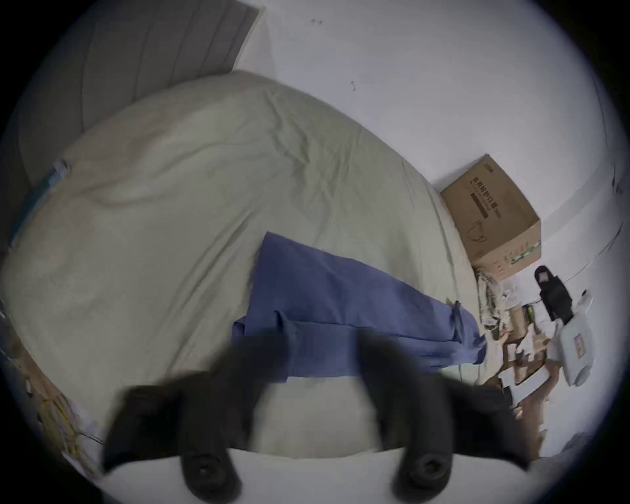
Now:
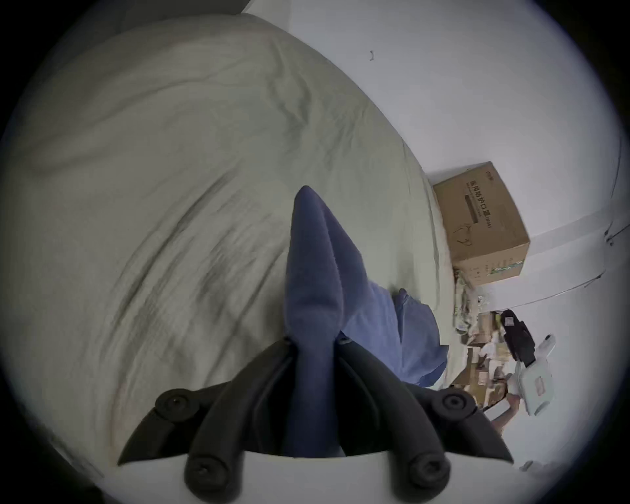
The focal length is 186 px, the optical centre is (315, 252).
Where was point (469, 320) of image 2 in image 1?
[497, 315]
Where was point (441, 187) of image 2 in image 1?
[448, 192]
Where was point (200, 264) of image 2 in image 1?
[246, 268]
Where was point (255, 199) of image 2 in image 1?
[278, 225]
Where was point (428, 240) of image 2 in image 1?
[438, 243]
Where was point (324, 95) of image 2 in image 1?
[319, 134]
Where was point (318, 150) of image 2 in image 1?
[320, 182]
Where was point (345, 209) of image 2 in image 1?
[348, 225]
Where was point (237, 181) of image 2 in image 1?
[264, 213]
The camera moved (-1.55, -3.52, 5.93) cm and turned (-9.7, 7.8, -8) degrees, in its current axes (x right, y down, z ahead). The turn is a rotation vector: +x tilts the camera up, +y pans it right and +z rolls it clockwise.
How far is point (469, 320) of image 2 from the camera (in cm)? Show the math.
Match in image 1: (497, 315)
Lens distortion: too large to triangulate
Depth ≈ 71.4 cm
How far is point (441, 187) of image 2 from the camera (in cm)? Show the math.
Match in image 1: (448, 192)
Lens distortion: too large to triangulate
Depth ≈ 104.1 cm
